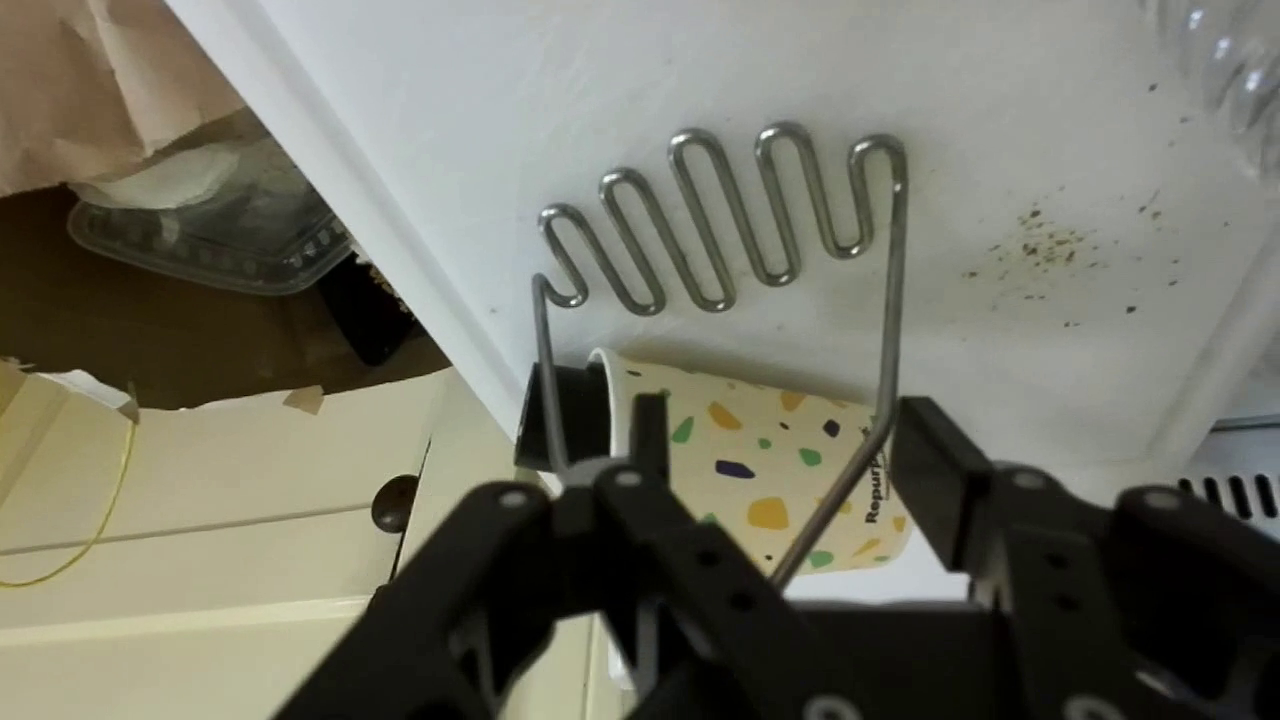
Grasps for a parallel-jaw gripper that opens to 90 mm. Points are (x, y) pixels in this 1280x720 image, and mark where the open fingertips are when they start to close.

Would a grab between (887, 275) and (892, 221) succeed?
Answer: No

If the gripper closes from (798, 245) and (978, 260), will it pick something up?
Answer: Yes

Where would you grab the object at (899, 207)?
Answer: [[844, 238], [943, 232]]

